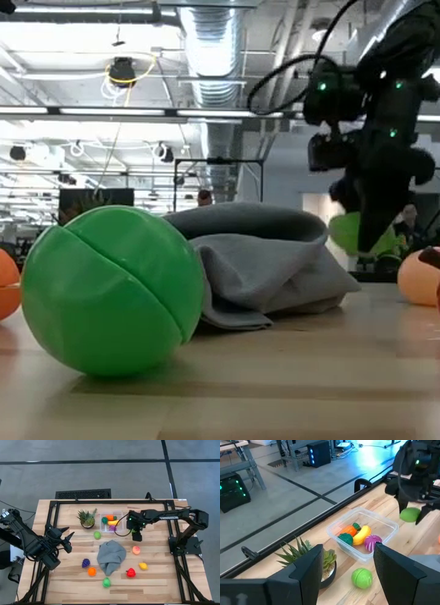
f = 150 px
Q1. please estimate depth for the banana at (362, 535)
In millimetres, please.
A1. 472 mm

Q2. In the actual world, the banana at (362, 535) is how far from the carrot at (349, 531)? In millimetres, please.
A2. 44 mm

Q3. Tell me the distance between the spot at (355, 516) and the spot at (384, 506). In millimetres, please.
A3. 140 mm

Q4. How far into the scene is the spot at (364, 559), counting from the camera? In millimetres, please.
A4. 383 mm

Q5. what is distance between the spot at (364, 559) and the spot at (237, 495)
In millimetres, please.
A5. 2597 mm

Q6. Find the distance between the spot at (384, 506) and the camera. In millimetres, please.
A6. 631 mm

Q7. How far is the carrot at (349, 531) from me, looking through this camera? In millimetres, please.
A7. 486 mm

Q8. What's the z-distance of the spot at (237, 495) from the camera? In millimetres, please.
A8. 2389 mm

